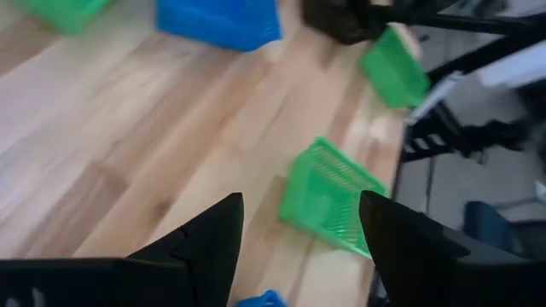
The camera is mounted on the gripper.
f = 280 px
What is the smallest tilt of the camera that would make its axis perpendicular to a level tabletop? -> 40°
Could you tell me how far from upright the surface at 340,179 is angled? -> 20°
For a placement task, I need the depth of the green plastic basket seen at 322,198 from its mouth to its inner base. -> 5.3 centimetres
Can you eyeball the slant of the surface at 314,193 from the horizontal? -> 3°
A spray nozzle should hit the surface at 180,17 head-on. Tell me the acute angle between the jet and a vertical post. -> 84°
